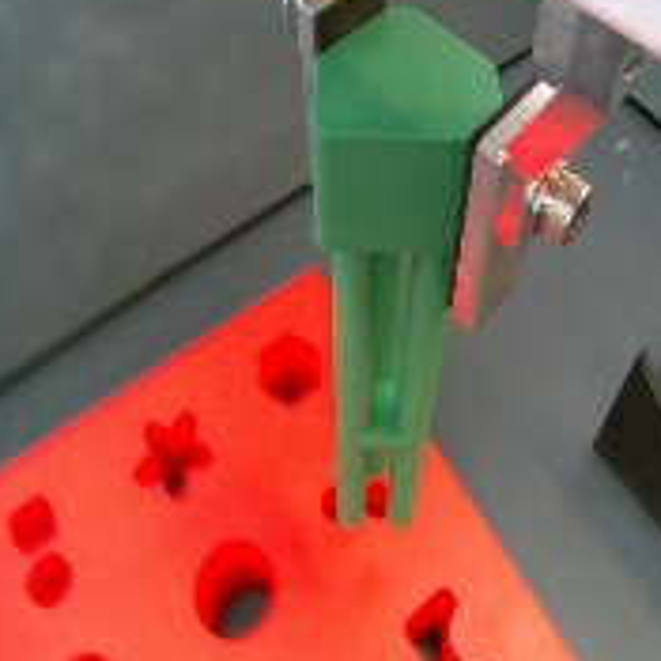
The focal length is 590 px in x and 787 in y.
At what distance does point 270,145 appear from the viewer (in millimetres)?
444

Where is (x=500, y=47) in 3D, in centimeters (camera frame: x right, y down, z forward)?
(15.5, -19.4, 53.0)

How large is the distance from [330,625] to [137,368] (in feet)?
0.645

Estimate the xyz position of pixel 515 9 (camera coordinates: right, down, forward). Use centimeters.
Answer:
(16.8, -21.9, 52.8)

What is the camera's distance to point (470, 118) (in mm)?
128

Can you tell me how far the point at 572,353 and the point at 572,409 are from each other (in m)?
0.034

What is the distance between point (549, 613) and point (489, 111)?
0.250 meters

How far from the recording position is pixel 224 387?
0.323 metres

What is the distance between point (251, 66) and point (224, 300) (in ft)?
0.426

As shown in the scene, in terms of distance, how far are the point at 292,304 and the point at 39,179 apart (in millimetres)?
175

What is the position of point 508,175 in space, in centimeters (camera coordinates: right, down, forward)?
(3.4, -2.3, 11.3)

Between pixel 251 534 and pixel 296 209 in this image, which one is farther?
pixel 296 209

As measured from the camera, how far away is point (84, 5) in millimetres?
387

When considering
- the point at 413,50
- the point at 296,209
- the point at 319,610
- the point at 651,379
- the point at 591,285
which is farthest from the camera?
the point at 296,209

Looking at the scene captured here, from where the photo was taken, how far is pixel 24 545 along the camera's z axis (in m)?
0.298

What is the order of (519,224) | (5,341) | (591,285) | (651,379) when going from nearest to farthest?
(519,224)
(651,379)
(5,341)
(591,285)

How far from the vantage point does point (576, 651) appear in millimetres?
300

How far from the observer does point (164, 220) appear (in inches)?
16.44

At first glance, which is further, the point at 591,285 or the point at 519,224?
the point at 591,285

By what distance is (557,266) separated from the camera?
0.424 m

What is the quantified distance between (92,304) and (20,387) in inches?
2.29

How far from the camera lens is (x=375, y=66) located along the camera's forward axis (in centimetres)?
13.9

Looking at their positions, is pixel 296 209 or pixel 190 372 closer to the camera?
pixel 190 372
